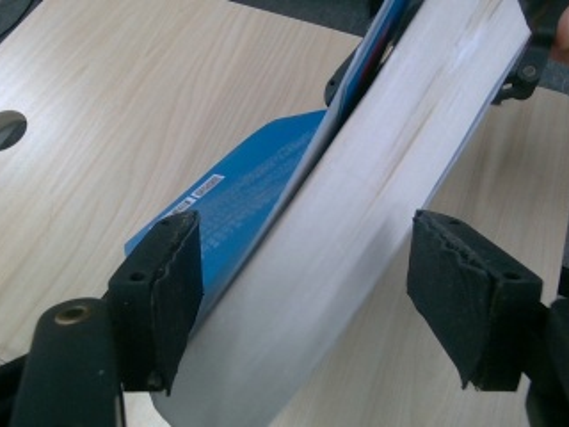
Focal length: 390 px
What is the Euclidean distance between the spot at (239,298) and the spot at (249,363) (centimeters)? Reply in plain English.
Answer:
Straight line: 1.7 centimetres.
Where along the depth axis is the spot at (192,22), counting from the camera (centimeters)? Reply in plain English.
Answer:
Estimated at 42.8 centimetres.
What's the distance to the book at (372,198) from the camera position (centimeters)? Reply in plain English.
Answer:
Around 11.3 centimetres.
Measure the straight-line distance from the spot at (370,228) to the book at (372,198). Use centimeters. Reply in plain English.
Answer:
Around 0.9 centimetres, point to point.
i need the depth for the spot at (457,194)
Use centimeters. Reply in plain English.
Answer:
Depth: 33.9 centimetres.
